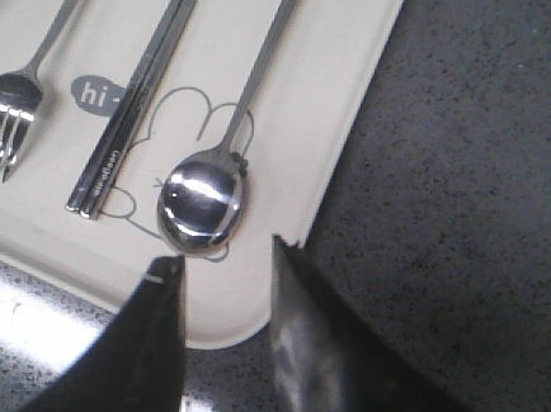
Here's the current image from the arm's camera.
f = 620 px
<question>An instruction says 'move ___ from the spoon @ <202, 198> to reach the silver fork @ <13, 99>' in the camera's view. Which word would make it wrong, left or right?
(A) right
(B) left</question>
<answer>A</answer>
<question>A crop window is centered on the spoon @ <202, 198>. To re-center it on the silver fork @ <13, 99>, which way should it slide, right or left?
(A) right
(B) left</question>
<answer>B</answer>
